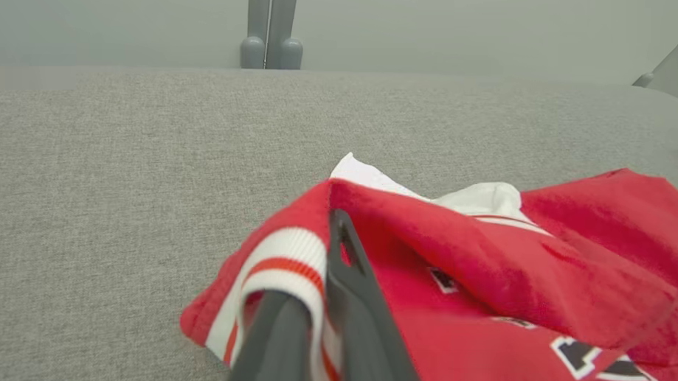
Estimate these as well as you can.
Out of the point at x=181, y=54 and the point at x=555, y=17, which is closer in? The point at x=181, y=54.
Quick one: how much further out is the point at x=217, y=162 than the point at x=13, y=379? Roughly 9.9 centimeters.
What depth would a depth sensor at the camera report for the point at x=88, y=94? Roughly 25.2 centimeters.
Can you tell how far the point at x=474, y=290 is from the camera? Roughly 13.2 centimeters.
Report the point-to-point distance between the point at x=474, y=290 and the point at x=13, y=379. Roughly 18.7 centimeters.
